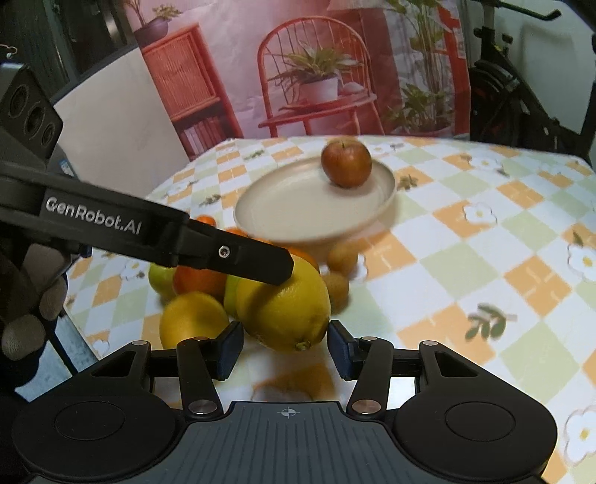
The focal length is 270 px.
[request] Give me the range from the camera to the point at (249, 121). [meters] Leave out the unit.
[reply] 0.879
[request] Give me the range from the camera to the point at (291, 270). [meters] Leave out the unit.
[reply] 0.130
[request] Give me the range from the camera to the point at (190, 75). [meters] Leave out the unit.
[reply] 0.729
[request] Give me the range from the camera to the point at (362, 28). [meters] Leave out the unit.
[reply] 0.703
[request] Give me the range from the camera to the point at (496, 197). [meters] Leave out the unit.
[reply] 0.253
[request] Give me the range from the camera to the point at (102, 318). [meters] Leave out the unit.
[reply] 0.298
